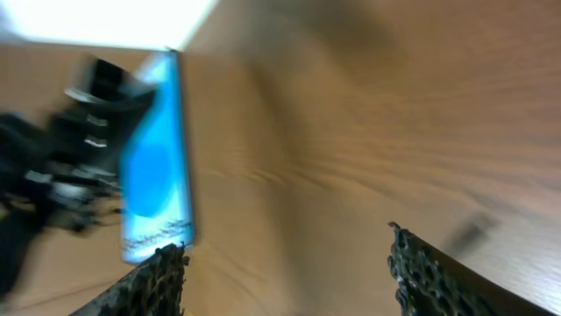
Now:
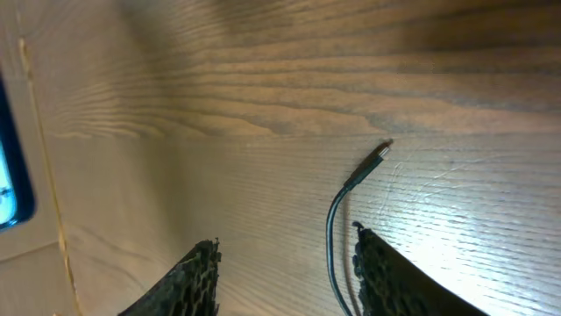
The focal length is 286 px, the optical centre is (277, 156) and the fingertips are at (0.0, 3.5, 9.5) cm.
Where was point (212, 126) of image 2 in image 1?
[329, 183]
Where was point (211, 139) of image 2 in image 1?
[328, 192]
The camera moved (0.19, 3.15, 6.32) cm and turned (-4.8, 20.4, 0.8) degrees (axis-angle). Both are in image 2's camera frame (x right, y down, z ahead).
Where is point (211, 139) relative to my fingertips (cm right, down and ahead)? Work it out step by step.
Same point in image 1: (328, 192)
Lens distortion: small
Corrected for the turn = (328, 192) rotated by (4.8, -20.4, -0.8) degrees = (225, 168)
Parallax in y = 168 - 139 = 29 px
Pixels from centre = 168 - 156 = 12 px
Depth = (focal length * move down - pixels from centre * move ahead) / parallax = (286 * 3.15 - 12 * 6.32) / 29 = (900.9 - 75.84) / 29 = 825.06 / 29 = 28.5 cm
Right of the camera = (x - centre x) * depth / focal length = (211 - 277) * 28.5 / 286 = -6.6 cm
Down from the camera = (y - centre y) * depth / focal length = (139 - 156) * 28.5 / 286 = -1.7 cm
Offset = (right, down, depth) - fingertips = (-6.6, -1.7, 28.5) - (0.0, 3.5, 9.5) = (-6.6, -5.2, 19.0) cm
Is that point where the fingertips would close? no
